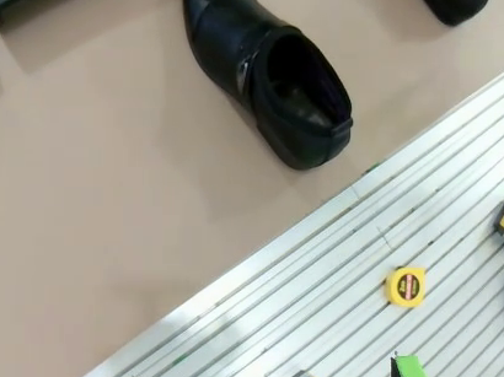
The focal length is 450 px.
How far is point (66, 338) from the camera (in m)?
0.42
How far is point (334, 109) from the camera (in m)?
0.41
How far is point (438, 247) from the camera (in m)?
0.68
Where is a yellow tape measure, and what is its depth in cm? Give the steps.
Position in the image: (403, 289)
Endpoints: (403, 306), (405, 268)
Span in pixels = sqrt((405 - 403)**2 + (306 - 268)**2) = 38 px
Physical span ~ 5.6 cm
Distance from the camera = focal length * physical span / span in pixels = 450 * 5.6 / 38 = 66.3 cm
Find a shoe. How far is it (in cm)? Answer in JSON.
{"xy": [258, 58], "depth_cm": 39.1}
